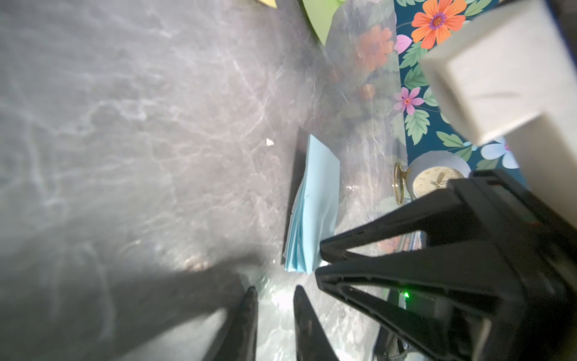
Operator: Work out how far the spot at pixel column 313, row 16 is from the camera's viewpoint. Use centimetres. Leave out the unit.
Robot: 14.5
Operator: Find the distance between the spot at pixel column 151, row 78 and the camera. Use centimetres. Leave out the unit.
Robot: 6.6
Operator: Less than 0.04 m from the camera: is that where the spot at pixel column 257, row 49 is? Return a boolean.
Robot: False
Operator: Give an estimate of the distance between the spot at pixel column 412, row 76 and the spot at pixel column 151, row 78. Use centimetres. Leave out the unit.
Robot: 56.4
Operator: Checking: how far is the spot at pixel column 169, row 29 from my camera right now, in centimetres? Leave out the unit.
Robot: 7.1
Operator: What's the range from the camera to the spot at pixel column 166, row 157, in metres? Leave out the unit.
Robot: 0.069
